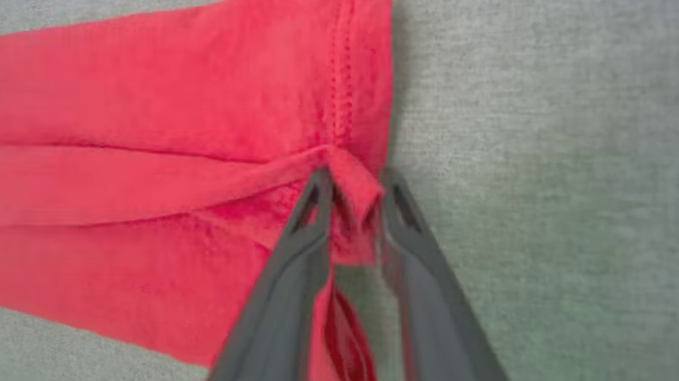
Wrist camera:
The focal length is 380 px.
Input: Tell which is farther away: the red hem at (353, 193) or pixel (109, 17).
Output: pixel (109, 17)
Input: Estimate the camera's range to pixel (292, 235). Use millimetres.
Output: 80
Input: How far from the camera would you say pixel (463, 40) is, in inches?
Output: 4.5
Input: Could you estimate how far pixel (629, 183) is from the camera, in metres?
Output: 0.099
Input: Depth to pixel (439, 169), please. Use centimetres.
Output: 11.6
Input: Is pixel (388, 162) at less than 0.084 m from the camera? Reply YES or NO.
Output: NO.
